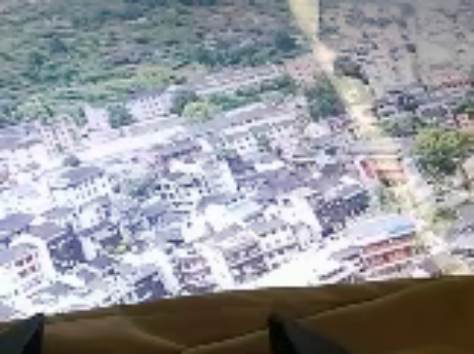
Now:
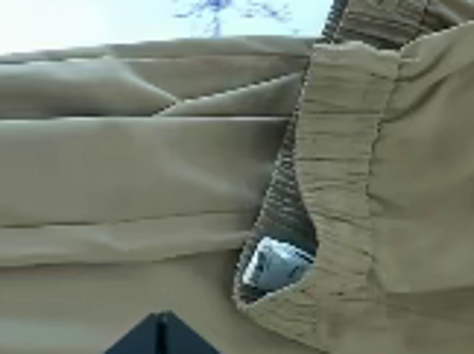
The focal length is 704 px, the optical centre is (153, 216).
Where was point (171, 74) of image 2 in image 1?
[167, 327]
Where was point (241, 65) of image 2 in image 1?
[231, 317]
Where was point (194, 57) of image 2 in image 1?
[188, 311]
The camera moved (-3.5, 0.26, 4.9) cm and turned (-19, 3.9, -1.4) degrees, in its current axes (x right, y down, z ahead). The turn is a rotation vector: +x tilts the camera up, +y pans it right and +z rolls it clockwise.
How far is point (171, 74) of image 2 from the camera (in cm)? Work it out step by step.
Same point in image 1: (167, 327)
Lens distortion: small
With the camera's turn undone = (167, 327) rotated by (19, -3.9, 1.4) degrees = (119, 91)
Disparity in x = 119 - 171 = -52 px
Pixels from centre = 119 - 153 = -34 px
Depth = (focal length * move right - pixels from centre * move ahead) / disparity = (704 * (-3.5) - (-34) * 4.9) / (-52) = (-2464 - (-166.6)) / (-52) = -2297.4 / (-52) = 44.2 cm
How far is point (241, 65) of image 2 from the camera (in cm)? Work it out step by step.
Same point in image 1: (231, 317)
Lens distortion: small
With the camera's turn undone = (231, 317) rotated by (19, -3.9, 1.4) degrees = (183, 83)
Disparity in x = 183 - 241 = -58 px
Pixels from centre = 183 - 153 = 30 px
Depth = (focal length * move right - pixels from centre * move ahead) / disparity = (704 * (-3.5) - 30 * 4.9) / (-58) = (-2464 - 147) / (-58) = -2611 / (-58) = 45.0 cm
